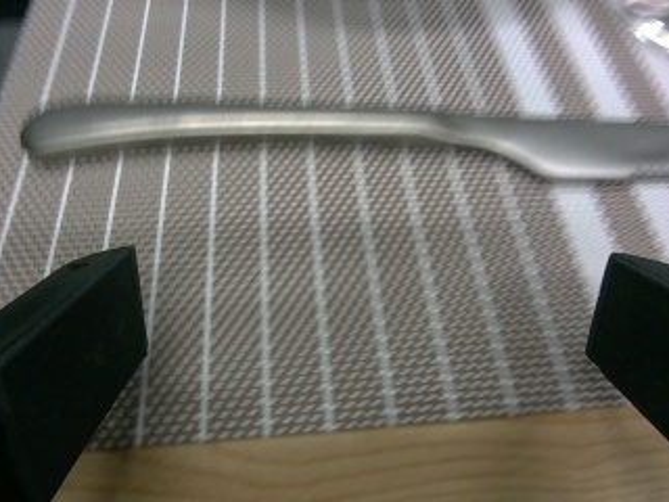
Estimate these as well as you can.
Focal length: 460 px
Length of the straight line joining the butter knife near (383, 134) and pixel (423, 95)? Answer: 2.4 centimeters.
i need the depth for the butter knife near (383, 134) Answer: 12.3 centimeters.
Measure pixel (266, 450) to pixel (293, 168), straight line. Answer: 7.0 centimeters.
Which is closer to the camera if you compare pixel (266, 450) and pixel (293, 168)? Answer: Pixel (266, 450).
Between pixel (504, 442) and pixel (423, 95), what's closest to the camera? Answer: Pixel (504, 442).
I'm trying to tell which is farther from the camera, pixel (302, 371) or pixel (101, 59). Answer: Pixel (101, 59).
